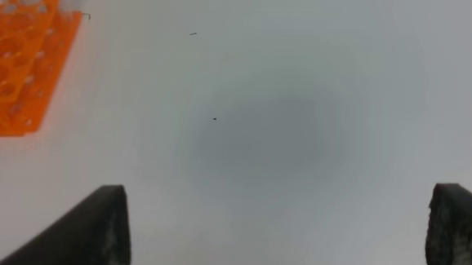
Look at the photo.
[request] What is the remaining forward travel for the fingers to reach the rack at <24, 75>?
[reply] 32.2 centimetres.
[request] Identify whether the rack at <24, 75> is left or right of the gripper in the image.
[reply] Left.
